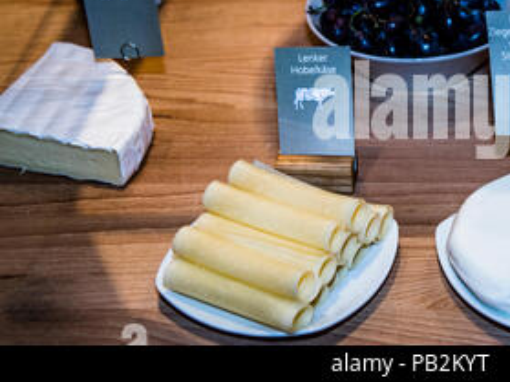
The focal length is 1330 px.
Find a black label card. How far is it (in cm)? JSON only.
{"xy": [119, 0], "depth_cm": 131.3}
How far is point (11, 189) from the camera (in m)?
1.23
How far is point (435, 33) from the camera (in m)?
1.28
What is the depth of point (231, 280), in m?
1.07
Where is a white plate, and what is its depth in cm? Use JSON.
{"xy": [324, 313], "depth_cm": 107.7}
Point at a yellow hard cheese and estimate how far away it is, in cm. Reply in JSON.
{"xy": [236, 297], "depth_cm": 106.2}
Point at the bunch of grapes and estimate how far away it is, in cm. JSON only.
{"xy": [406, 4], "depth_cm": 131.1}
